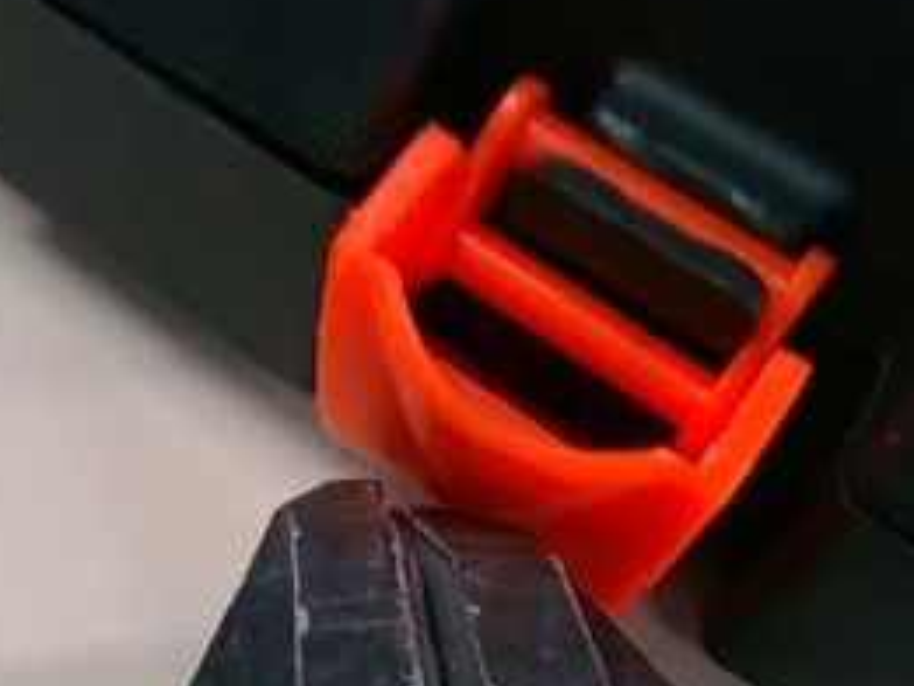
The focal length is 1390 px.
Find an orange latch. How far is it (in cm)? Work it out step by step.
Position in the image: (565, 414)
Edge pixels: (357, 210), (757, 455)
Span in pixels = sqrt((757 - 357)^2 + (455 - 210)^2) = 469 px
True span: about 2.8 cm
Distance = focal length * true span / span in pixels = 1390 * 2.8 / 469 = 8.3 cm
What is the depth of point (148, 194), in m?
0.11
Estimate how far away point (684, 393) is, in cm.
8.5
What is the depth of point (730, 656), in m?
0.11
